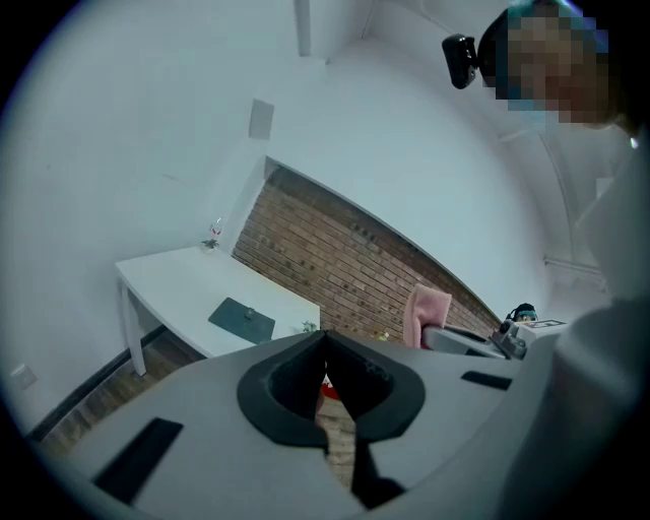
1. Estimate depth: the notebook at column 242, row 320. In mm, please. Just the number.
472
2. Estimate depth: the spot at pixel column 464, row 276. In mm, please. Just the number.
1014
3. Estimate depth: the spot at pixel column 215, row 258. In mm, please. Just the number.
741
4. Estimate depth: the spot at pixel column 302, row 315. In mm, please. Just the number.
734
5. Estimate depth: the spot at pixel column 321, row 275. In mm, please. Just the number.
1105
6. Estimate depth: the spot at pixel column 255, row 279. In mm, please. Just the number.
792
